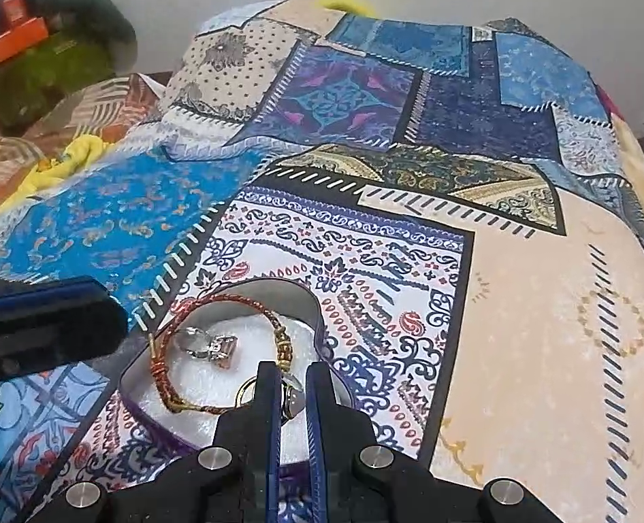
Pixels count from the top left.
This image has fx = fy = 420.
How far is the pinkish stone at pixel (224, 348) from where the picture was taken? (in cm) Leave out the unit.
18.2
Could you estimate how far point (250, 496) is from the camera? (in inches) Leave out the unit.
2.7
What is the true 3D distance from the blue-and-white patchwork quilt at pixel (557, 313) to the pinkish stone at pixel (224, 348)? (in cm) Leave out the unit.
19.6
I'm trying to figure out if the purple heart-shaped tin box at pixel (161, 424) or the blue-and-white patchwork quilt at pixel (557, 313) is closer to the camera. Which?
purple heart-shaped tin box
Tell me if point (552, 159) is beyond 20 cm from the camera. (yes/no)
Yes.
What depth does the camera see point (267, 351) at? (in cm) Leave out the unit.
18.9
